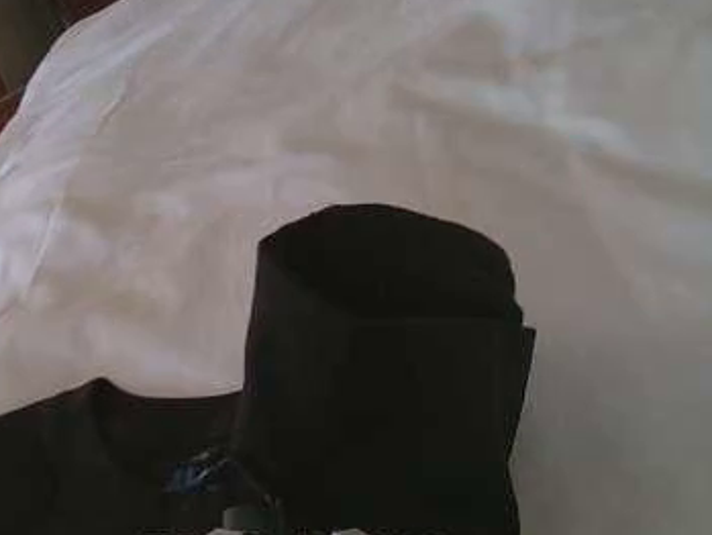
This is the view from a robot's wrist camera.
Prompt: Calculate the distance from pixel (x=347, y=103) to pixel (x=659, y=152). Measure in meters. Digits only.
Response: 0.248

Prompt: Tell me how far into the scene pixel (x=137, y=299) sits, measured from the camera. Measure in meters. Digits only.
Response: 0.500

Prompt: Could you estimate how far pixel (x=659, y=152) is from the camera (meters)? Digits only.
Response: 0.413

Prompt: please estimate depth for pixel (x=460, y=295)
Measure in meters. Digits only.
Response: 0.268

